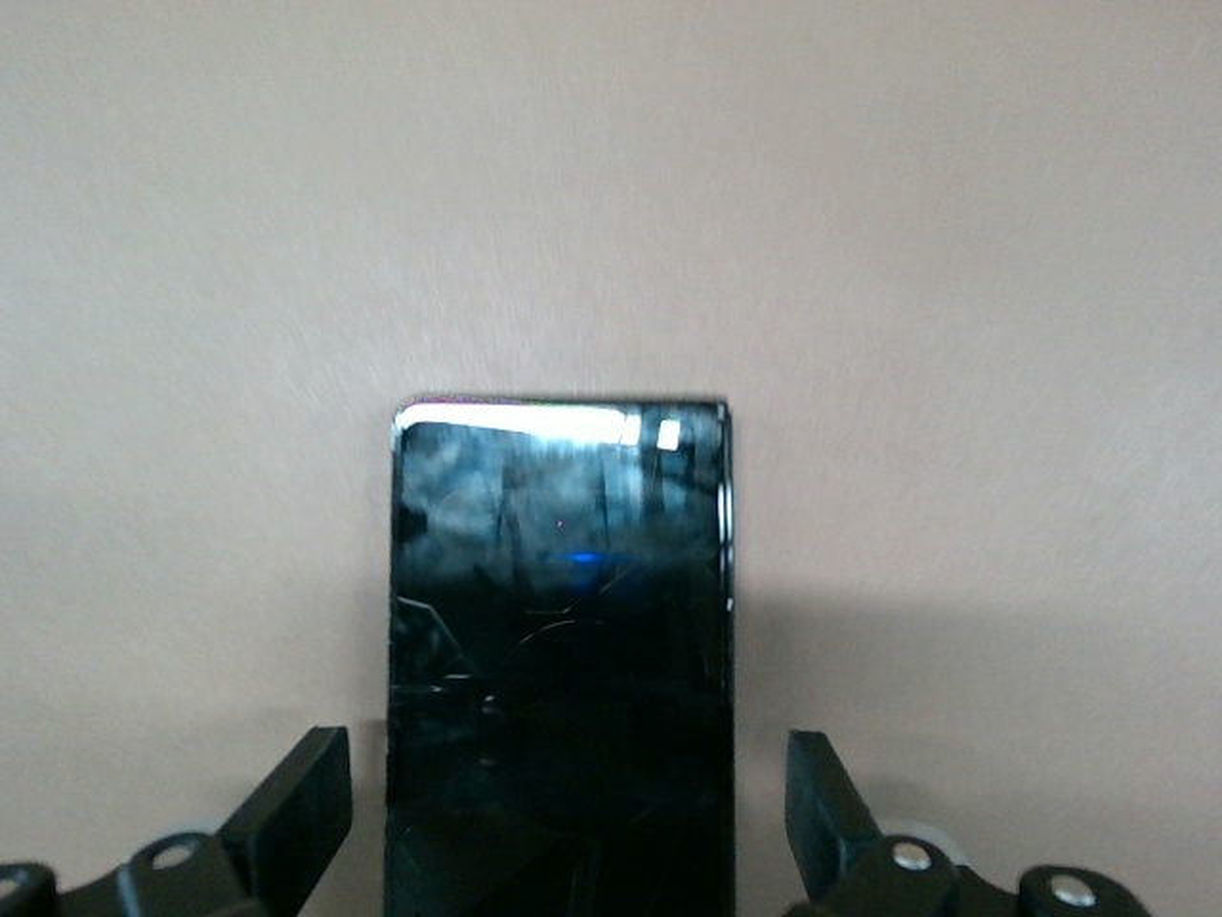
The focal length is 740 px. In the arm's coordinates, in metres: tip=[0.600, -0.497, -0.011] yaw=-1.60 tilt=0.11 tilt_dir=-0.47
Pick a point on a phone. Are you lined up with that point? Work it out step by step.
Phone: at (562, 711)
Going straight down, the gripper lands at: (570, 746)
Error right in the image ~ 0.000 m
Error up in the image ~ 0.013 m
Image right, in the arm's axes = (cos(yaw), sin(yaw)) = (cos(-1.60), sin(-1.60)) = (-0.029, -1.000)
Image up, in the arm's axes = (-sin(yaw), cos(yaw)) = (1.000, -0.029)
Move = error right * image right + error up * image up = 0.000 * (-0.029, -1.000) + 0.013 * (1.000, -0.029) = (0.013, 0.000) m
Goal = tip + move = (0.600, -0.497) + (0.013, 0.000) = (0.613, -0.497) m
Length of the move = sqrt(0.013**2 + 0.000**2) = 0.013 m
Lined up (within 0.02 m)? 0.013 < 0.02, so yes
